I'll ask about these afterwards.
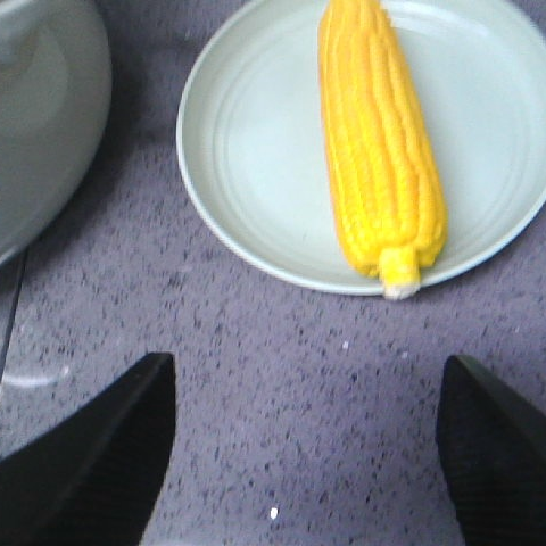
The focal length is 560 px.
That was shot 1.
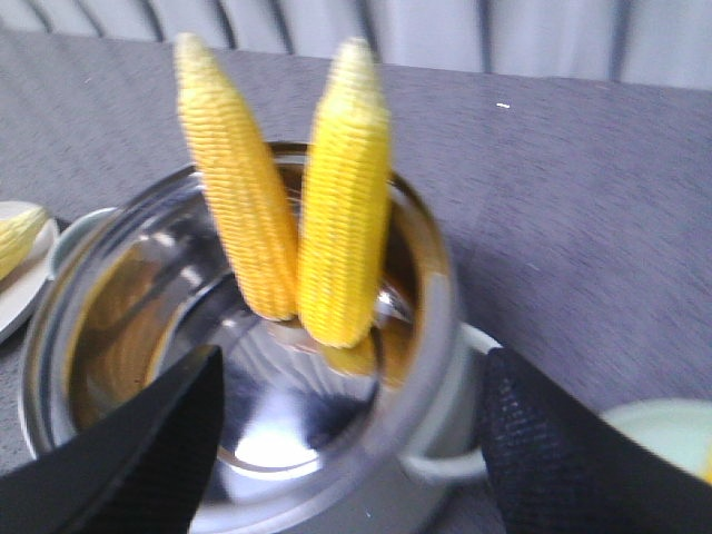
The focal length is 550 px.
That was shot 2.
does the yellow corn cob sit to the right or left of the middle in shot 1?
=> Right.
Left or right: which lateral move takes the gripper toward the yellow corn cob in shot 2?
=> Left.
